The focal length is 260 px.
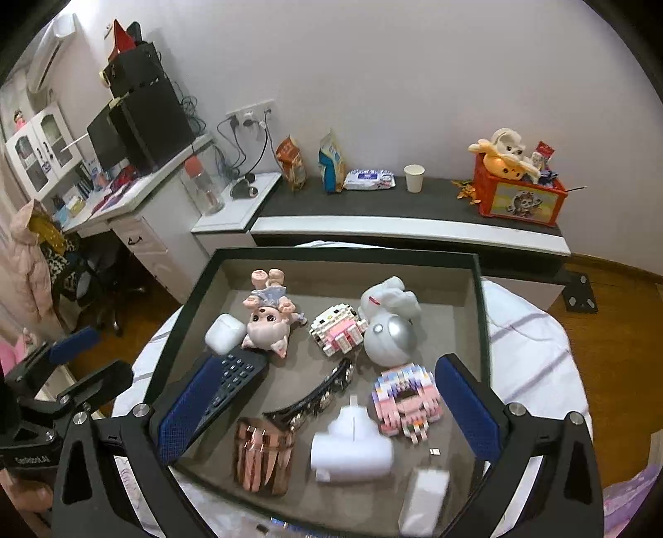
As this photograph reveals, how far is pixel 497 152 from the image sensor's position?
1.813 ft

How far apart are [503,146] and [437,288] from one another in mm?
659

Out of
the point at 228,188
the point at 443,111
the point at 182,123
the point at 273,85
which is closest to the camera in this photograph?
the point at 443,111

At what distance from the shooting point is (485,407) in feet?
0.219

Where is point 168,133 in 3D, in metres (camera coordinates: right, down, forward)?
(-0.660, -0.627, 0.775)

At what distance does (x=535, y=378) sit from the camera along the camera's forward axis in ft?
0.545

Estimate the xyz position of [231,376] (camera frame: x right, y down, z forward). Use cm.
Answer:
(-8.6, 8.4, 20.9)

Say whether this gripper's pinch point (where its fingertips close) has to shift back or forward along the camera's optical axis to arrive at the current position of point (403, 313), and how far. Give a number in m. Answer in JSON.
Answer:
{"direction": "forward", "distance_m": 0.069}

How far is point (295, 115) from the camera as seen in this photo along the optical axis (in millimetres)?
855

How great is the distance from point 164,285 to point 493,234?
1.449m

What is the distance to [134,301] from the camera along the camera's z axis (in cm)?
145.6

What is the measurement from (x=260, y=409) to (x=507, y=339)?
9.65 inches

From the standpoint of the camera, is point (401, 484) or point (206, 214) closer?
point (401, 484)

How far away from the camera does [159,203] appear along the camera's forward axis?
2.604 feet

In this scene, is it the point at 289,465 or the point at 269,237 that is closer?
the point at 289,465

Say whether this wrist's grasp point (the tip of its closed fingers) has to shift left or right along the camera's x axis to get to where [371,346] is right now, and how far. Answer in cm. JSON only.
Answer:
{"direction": "right", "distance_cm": 3.3}

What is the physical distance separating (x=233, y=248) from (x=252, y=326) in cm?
9.9

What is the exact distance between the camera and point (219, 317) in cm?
26.2

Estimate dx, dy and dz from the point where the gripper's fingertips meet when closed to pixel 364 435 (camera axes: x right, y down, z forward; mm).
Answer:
(24, 64, 16)

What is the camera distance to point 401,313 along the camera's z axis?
19.7cm

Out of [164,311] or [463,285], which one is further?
[164,311]

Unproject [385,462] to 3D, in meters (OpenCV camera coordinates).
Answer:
(0.037, 0.114, 0.131)

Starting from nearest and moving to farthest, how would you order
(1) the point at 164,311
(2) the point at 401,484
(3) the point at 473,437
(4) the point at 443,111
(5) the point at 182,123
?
(3) the point at 473,437, (2) the point at 401,484, (4) the point at 443,111, (5) the point at 182,123, (1) the point at 164,311

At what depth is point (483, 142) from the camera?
574 mm

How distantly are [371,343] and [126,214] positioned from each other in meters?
1.008

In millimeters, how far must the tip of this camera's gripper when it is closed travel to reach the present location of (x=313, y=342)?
118

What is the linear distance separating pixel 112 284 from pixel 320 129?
1480 mm
